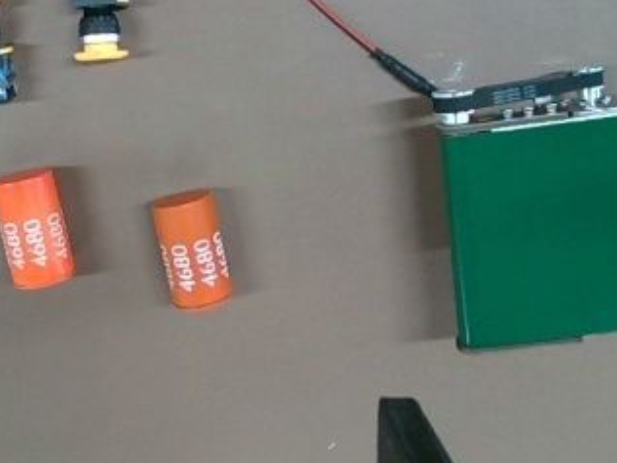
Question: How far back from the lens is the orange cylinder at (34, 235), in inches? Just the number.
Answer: 21.2

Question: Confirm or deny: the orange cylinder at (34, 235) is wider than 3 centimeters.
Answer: Yes.

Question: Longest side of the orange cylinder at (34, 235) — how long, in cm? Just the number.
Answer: 8.4

